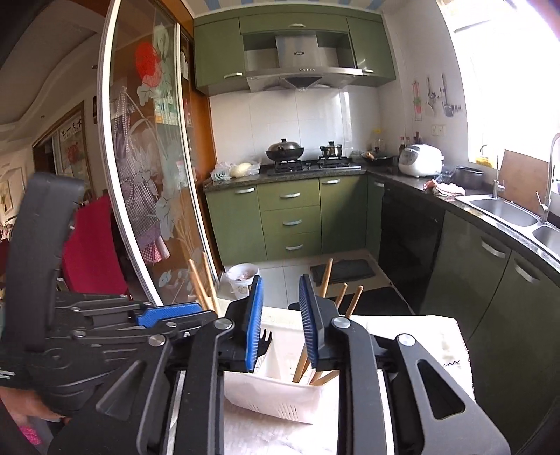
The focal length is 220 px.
<question>Does point (157, 152) lie beyond 0.5 m of the camera?
(1) No (2) Yes</question>
<answer>(2) Yes</answer>
<question>What depth does the camera see point (300, 407) at?
(1) 0.31 m (2) 0.17 m</question>
<answer>(2) 0.17 m</answer>
<question>Point (245, 215) or point (277, 393), farther from camera?
(1) point (277, 393) (2) point (245, 215)</question>
<answer>(2) point (245, 215)</answer>
<question>4.5 m: is point (365, 128) farther than that from the camera?
(1) Yes (2) No</question>
<answer>(2) No</answer>
<question>Checking: how far is point (422, 126) from my camera right now?
(1) 0.62 m (2) 0.29 m (3) 0.14 m (4) 1.33 m</question>
<answer>(4) 1.33 m</answer>
<question>How far is point (293, 263) from me, looking through this camera?
(1) 3.35 m (2) 1.86 m</question>
<answer>(2) 1.86 m</answer>
